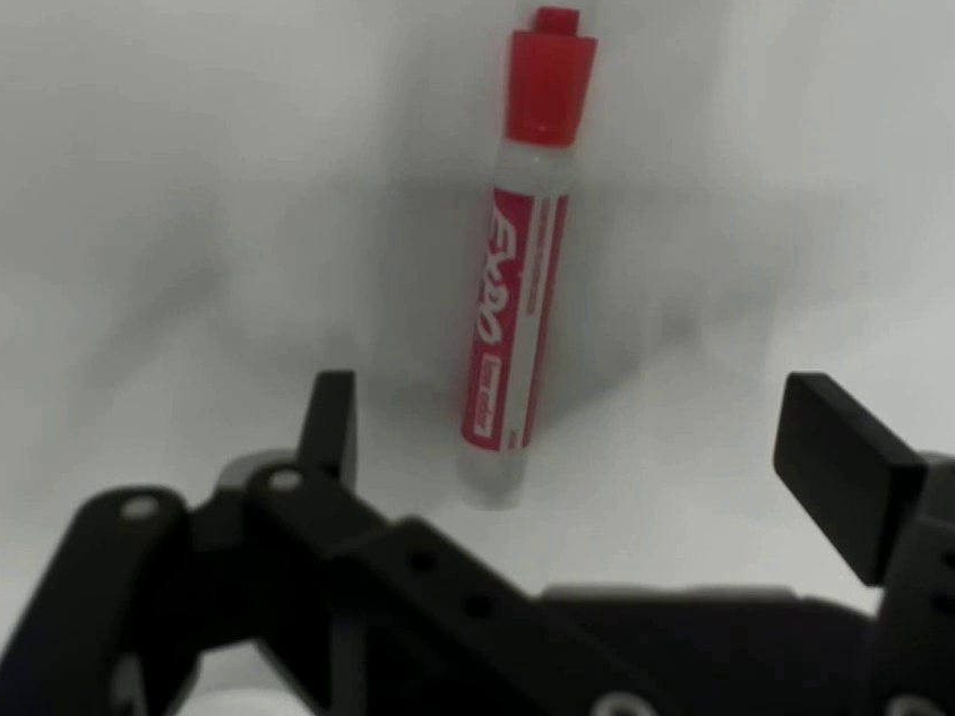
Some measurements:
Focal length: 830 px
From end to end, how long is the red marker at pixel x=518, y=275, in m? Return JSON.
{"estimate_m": 0.115}

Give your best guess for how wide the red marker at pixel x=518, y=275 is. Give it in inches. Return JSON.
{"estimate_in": 0.6}

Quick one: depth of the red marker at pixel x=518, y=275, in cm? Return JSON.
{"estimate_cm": 17.6}

